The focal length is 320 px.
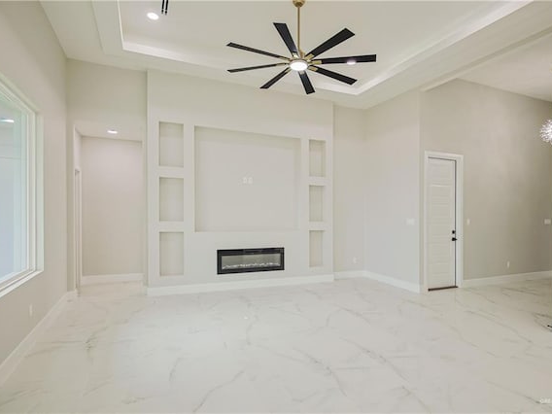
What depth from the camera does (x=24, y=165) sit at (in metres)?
3.59

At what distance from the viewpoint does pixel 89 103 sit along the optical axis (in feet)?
16.6

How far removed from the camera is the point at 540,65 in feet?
16.6

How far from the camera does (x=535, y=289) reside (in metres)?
5.59

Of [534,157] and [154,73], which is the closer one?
[154,73]

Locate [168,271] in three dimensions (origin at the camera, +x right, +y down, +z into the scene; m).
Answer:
(-1.80, 1.09, 5.40)

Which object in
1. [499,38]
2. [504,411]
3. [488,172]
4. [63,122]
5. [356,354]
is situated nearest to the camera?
[504,411]

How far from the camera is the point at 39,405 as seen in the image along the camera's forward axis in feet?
7.56

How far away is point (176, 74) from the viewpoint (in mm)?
5361

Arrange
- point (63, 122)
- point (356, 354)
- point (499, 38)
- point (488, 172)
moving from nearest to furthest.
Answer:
point (356, 354) → point (499, 38) → point (63, 122) → point (488, 172)

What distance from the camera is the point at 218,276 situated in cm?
558

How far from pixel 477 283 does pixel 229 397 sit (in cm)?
540

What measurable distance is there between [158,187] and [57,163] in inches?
54.0

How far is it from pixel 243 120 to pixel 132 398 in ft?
14.9

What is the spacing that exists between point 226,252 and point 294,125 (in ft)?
8.92

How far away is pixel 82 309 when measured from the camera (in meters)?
4.55

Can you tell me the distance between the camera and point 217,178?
226 inches

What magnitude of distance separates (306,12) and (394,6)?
3.37ft

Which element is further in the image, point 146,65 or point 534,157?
point 534,157

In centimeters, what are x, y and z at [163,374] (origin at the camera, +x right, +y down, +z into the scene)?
(-94, 141, 270)

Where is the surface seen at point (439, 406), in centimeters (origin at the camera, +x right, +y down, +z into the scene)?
(116, 141, 222)

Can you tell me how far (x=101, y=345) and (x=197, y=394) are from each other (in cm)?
150
